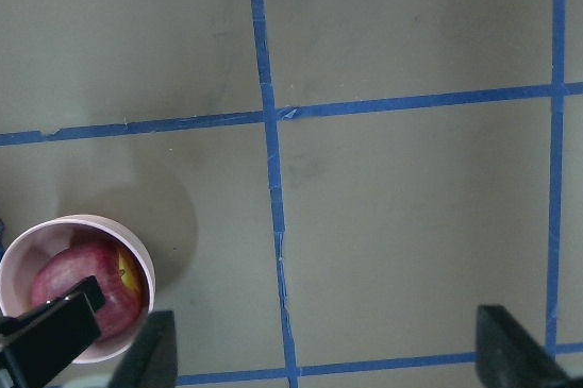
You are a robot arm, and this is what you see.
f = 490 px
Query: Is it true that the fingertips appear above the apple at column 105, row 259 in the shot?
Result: No.
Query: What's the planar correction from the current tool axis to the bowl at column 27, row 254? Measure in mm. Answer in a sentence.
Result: Move the gripper 217 mm to the left and 54 mm down.
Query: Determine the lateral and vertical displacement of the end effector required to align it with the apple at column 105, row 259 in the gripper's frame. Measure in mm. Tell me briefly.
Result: You'd move 152 mm to the left and 55 mm down.
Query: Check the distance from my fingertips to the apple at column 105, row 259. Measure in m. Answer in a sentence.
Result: The gap from the gripper tips to the apple at column 105, row 259 is around 0.266 m.
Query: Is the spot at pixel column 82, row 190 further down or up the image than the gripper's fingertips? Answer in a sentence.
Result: In the image, the spot at pixel column 82, row 190 appears further up.
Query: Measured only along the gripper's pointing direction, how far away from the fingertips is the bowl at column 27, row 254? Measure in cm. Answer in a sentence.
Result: Counting only the direction the gripper points, the bowl at column 27, row 254 is ahead of the jaw tips by 22.0 cm.
